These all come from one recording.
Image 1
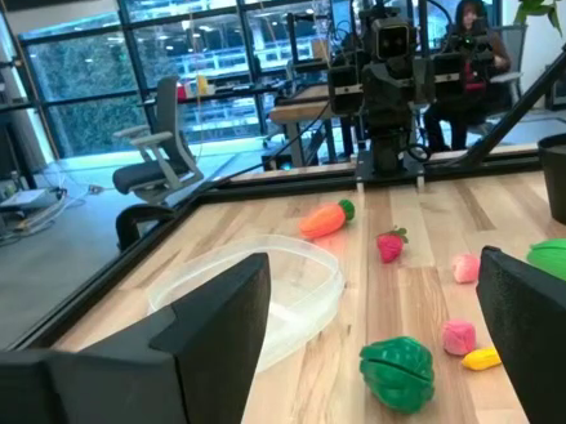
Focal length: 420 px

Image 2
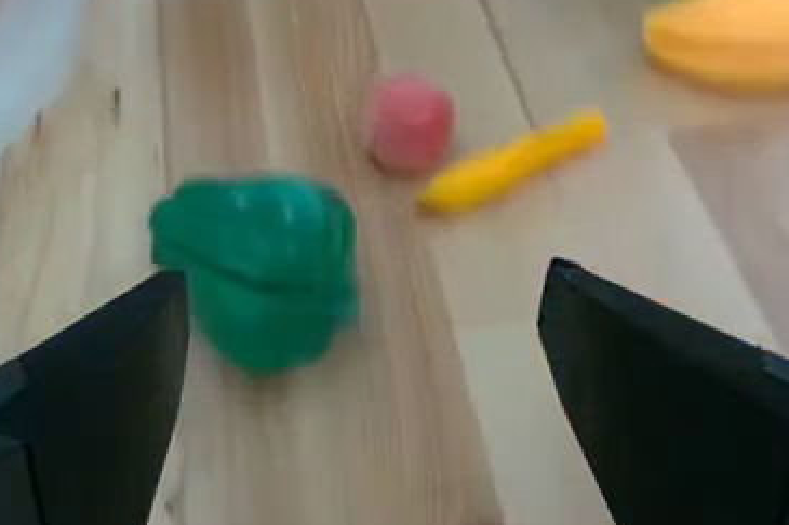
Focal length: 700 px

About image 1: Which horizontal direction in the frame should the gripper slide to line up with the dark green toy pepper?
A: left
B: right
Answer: B
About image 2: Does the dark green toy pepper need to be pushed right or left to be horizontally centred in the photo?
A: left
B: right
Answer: B
